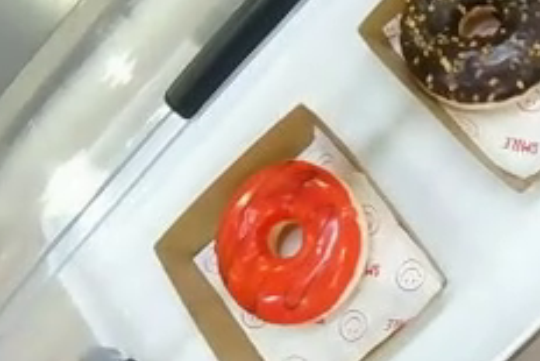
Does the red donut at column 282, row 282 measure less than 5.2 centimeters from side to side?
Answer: No
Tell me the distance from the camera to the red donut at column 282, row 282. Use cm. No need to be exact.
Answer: 47 centimeters
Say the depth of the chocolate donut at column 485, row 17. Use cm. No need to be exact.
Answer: 45 centimeters
